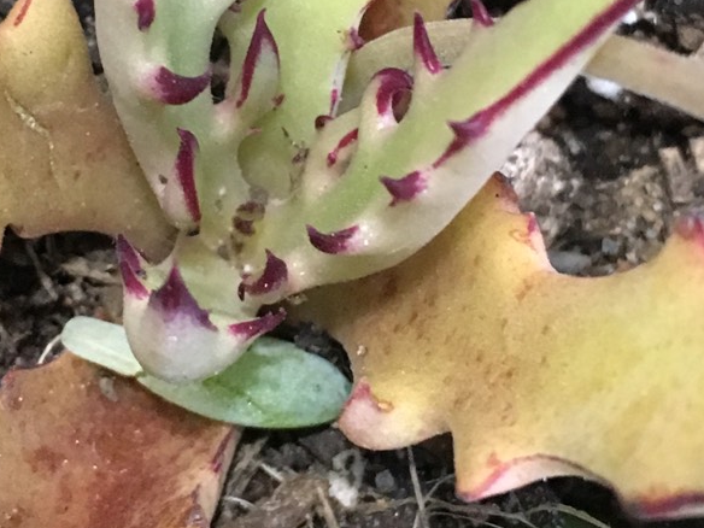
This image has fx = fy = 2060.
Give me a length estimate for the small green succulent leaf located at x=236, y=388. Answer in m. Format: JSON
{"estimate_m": 0.024}
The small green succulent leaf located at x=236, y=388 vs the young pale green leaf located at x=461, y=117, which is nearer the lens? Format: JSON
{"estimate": "young pale green leaf"}
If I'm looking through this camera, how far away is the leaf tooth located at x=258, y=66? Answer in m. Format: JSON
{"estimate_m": 0.165}
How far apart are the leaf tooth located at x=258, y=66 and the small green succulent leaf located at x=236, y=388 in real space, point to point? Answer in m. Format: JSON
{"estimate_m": 0.028}
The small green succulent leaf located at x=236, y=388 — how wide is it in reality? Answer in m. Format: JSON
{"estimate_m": 0.007}
